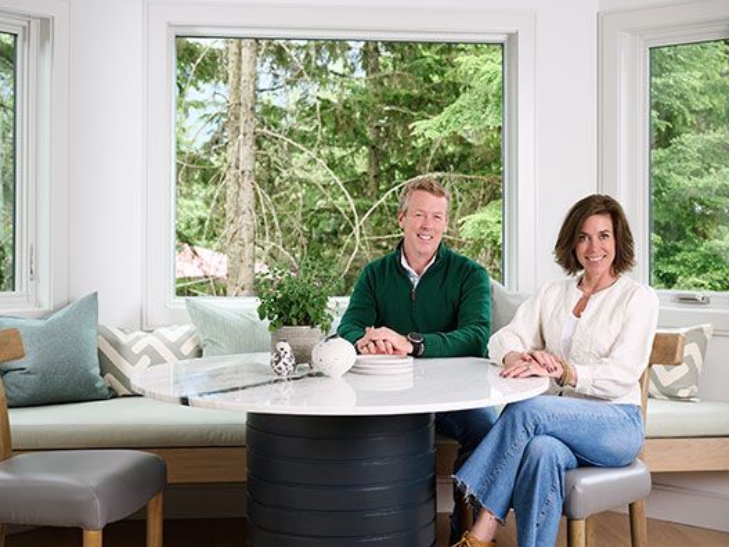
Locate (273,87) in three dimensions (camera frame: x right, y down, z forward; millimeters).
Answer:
(-427, -867, 4692)

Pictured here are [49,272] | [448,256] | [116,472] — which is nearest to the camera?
[116,472]

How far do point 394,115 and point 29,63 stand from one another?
165cm

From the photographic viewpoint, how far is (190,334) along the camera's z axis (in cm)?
430

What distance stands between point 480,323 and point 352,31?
68.2 inches

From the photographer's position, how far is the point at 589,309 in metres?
3.21

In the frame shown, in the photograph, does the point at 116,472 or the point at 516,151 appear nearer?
the point at 116,472

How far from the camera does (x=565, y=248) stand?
3.32 metres

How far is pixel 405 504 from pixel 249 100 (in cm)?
250

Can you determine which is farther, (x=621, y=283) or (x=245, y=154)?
(x=245, y=154)

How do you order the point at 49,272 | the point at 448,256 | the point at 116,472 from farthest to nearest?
the point at 49,272 → the point at 448,256 → the point at 116,472

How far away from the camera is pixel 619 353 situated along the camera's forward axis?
10.1ft

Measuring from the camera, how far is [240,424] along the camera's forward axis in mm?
3729

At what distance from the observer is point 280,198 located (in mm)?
4711

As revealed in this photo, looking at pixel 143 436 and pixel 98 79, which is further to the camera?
pixel 98 79

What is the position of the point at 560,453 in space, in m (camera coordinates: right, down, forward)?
(0.57, 0.52, 2.89)

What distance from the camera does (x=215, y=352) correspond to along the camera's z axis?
13.8 feet

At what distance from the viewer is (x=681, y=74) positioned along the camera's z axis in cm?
454

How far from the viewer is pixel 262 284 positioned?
3.14 meters

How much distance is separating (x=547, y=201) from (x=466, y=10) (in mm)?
944

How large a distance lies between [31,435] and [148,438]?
41cm

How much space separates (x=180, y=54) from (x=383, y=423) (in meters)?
2.51

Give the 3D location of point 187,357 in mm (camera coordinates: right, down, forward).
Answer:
(-751, 358, 4252)
